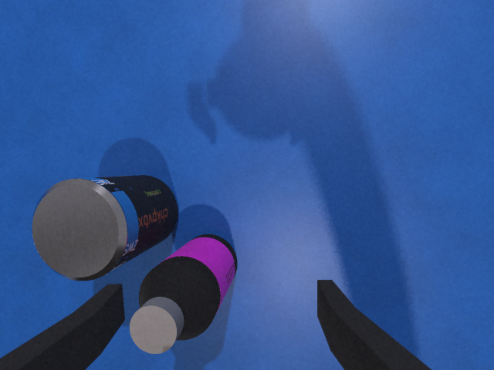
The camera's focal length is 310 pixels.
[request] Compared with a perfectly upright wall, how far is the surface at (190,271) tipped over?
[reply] approx. 32°
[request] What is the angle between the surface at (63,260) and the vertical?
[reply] approx. 90°
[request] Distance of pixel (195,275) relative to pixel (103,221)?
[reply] approx. 7.4 cm
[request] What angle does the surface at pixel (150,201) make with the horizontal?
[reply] approx. 90°
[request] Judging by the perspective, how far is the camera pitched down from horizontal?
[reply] approx. 82°
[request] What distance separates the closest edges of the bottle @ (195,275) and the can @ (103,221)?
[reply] approx. 1.9 cm
